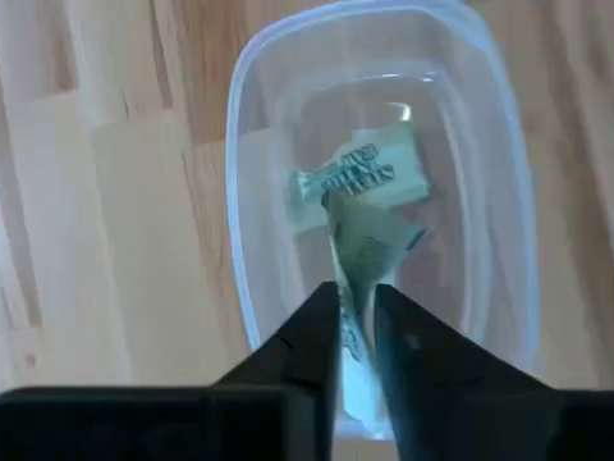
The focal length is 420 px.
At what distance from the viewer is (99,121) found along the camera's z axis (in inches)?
8.53

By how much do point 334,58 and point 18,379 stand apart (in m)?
0.229

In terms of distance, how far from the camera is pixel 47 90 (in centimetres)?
22.3

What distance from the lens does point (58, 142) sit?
0.725ft

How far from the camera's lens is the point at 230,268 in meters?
0.200

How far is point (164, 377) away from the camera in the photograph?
0.205m

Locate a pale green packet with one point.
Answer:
(362,250)

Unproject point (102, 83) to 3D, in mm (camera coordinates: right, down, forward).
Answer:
(-105, -75, 217)

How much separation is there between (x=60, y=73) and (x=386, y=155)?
17.7 cm

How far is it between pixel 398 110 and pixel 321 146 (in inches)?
1.50

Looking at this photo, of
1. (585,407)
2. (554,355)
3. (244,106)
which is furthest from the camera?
(244,106)

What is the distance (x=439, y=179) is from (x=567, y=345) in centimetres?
8.8

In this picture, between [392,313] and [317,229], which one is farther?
[317,229]

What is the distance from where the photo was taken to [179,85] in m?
0.208

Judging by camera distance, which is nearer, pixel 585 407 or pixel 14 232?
pixel 585 407

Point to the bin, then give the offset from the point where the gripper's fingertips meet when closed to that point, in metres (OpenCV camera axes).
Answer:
[494, 192], offset (0.067, -0.036, 0.067)

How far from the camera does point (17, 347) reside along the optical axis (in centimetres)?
22.1

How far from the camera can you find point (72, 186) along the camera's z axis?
0.716 feet

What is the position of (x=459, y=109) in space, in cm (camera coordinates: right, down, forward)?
(6.7, -5.3, 18.0)
